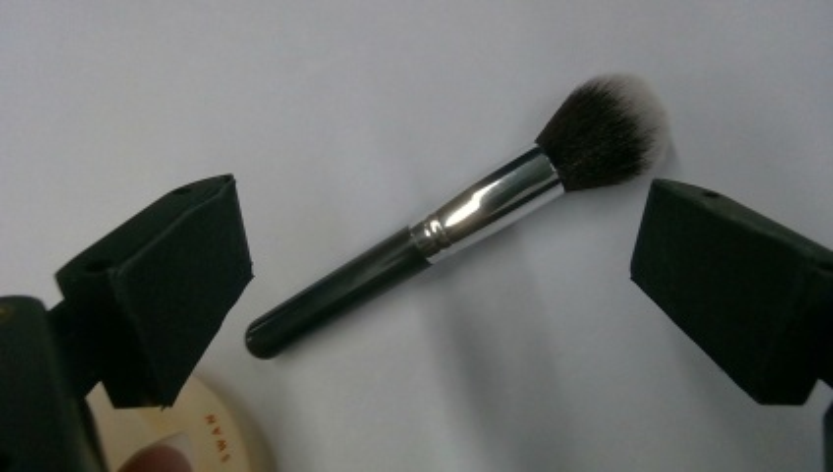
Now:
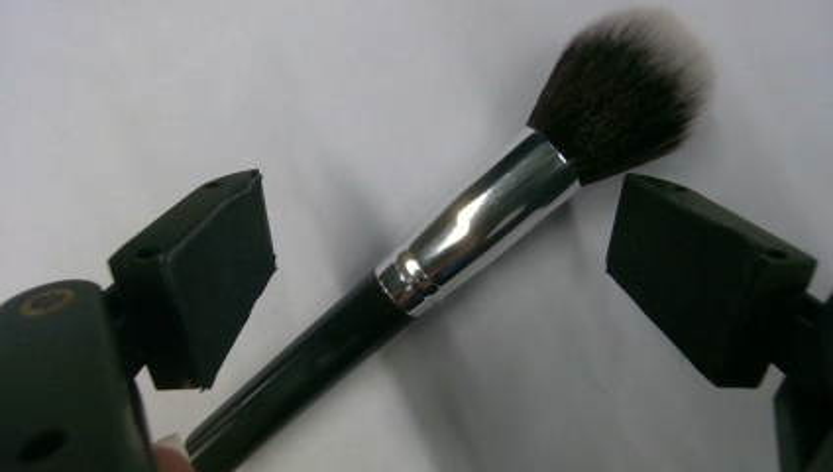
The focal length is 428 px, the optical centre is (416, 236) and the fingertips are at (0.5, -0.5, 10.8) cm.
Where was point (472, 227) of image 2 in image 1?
[484, 203]
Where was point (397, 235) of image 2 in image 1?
[428, 204]
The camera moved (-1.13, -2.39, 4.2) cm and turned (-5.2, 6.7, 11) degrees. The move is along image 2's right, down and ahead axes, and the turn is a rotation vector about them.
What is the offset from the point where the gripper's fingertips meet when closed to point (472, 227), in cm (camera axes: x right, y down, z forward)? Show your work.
In image 1: (484, 203)
Lens distortion: small
Corrected for the turn = (484, 203) rotated by (5.2, -6.7, -11) degrees = (423, 157)
Parallax in y = 157 − 227 = -70 px
Pixels from centre = 157 − 236 = -79 px
Depth = (focal length × move down − pixels from centre × move ahead) ÷ parallax = (428 × (-2.39) − (-79) × 4.2) ÷ (-70) = (-1022.92 − (-331.8)) ÷ (-70) = -691.12 ÷ (-70) = 9.9 cm
Right of the camera = (x − centre x) × depth ÷ focal length = (472 − 416) × 9.9 ÷ 428 = 1.3 cm
Down from the camera = (y − centre y) × depth ÷ focal length = (227 − 236) × 9.9 ÷ 428 = -0.2 cm
Offset = (right, down, depth) − fingertips = (1.3, -0.2, 9.9) − (0.5, -0.5, 10.8) = (0.8, 0.3, -0.9) cm
Would the fingertips close on that exact spot? yes
